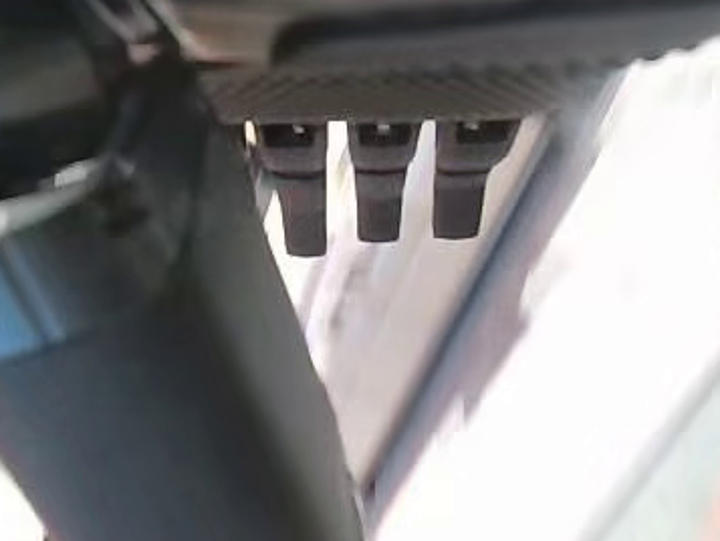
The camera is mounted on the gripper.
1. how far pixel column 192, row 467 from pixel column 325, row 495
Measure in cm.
Around 2 centimeters
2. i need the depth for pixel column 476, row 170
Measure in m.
Around 0.14 meters
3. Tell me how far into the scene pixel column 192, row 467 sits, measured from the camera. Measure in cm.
Around 6 centimeters
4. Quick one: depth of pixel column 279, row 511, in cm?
Around 7 centimeters
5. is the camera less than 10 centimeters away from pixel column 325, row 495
Yes
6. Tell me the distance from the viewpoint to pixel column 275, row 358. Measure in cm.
Around 6 centimeters
